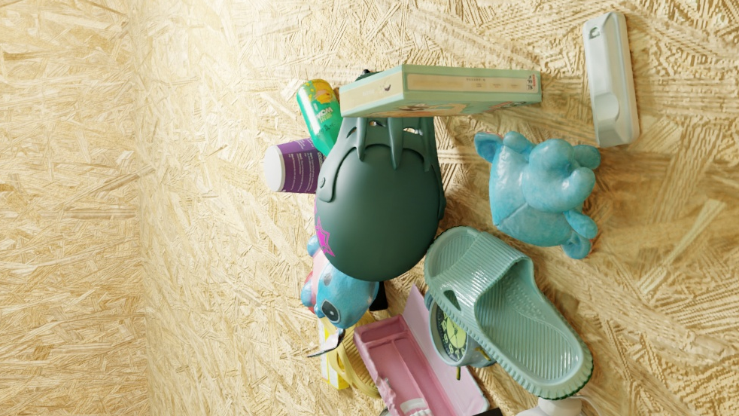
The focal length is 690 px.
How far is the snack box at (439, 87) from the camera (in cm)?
81.1
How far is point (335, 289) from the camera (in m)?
1.09
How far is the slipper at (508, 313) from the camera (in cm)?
82.7
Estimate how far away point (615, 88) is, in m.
0.69
